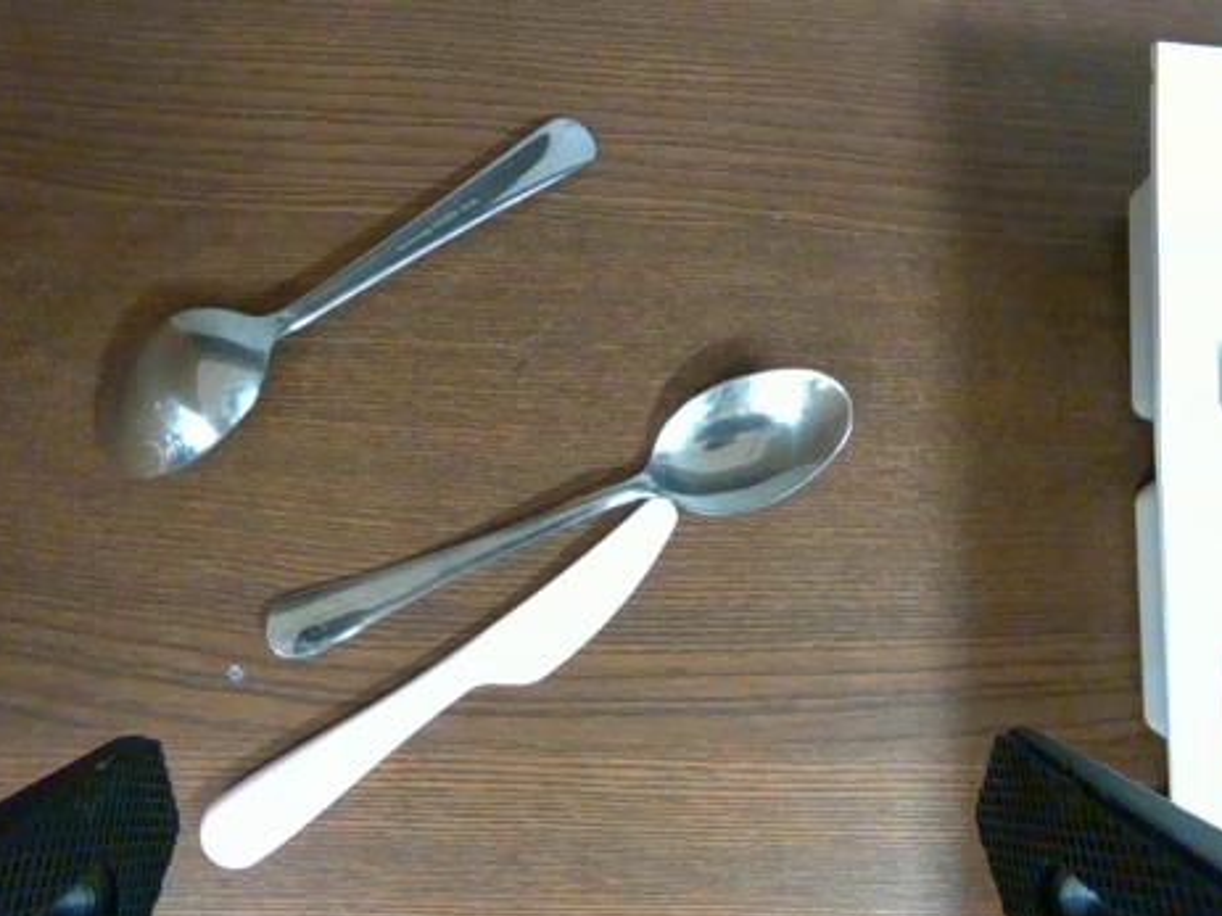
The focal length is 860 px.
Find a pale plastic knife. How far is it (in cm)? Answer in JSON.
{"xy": [513, 655], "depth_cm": 27.0}
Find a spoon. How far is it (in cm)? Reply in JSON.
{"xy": [758, 431], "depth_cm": 27.8}
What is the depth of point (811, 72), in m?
0.299
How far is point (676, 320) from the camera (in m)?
0.286
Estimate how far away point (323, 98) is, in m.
0.289
